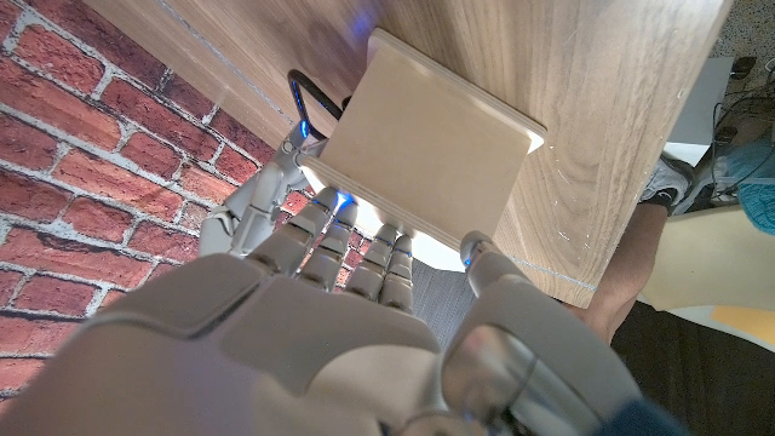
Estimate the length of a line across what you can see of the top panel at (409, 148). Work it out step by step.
Actual span ≈ 12.5 cm
Edges: (344, 113), (506, 202)
Span in pixels = √((506 - 344)² + (202 - 113)²) = 185 px
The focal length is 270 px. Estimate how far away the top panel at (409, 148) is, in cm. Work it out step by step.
Depth = focal length × actual span / span in pixels = 270 × 12.5 / 185 = 18.2 cm
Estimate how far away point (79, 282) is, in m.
0.50
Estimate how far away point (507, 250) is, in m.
0.53
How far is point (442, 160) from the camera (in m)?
0.19
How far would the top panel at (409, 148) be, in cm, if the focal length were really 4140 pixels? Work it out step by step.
Depth = focal length × actual span / span in pixels = 4140 × 12.5 / 185 = 279.7 cm
